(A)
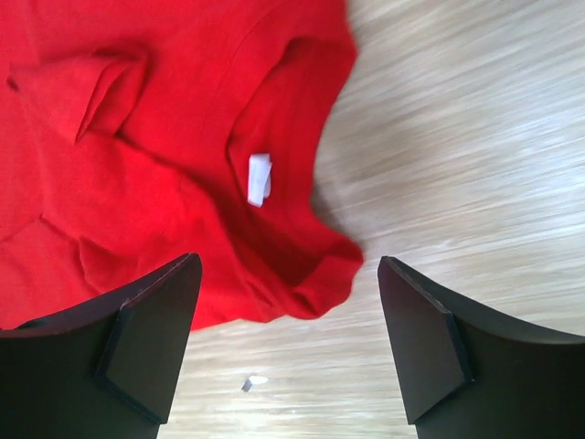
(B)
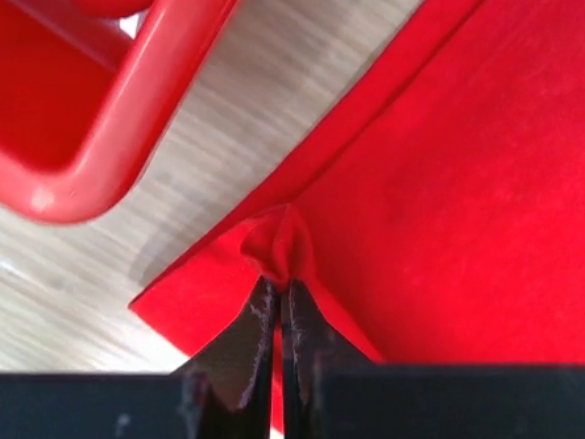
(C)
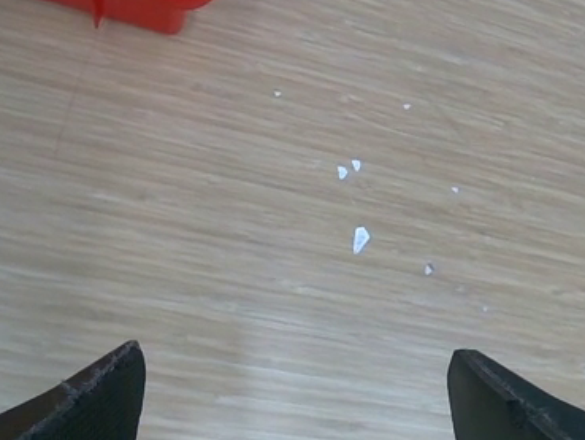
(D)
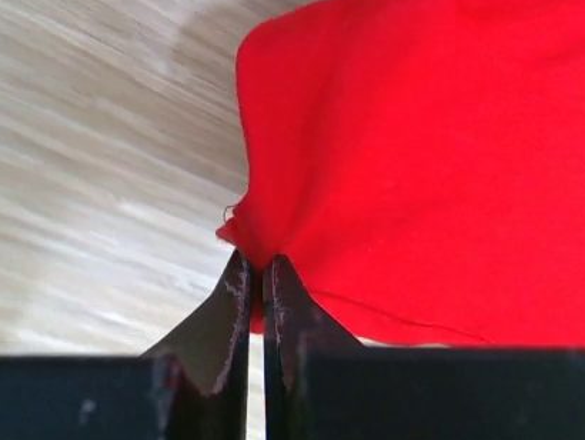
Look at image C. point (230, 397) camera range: 33.8 cm
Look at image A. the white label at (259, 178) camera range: 20.6 cm
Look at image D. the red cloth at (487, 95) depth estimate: 21.8 cm
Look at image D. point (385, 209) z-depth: 22.4 cm
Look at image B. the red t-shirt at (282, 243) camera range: 16.5 cm
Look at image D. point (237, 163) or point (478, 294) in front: point (237, 163)
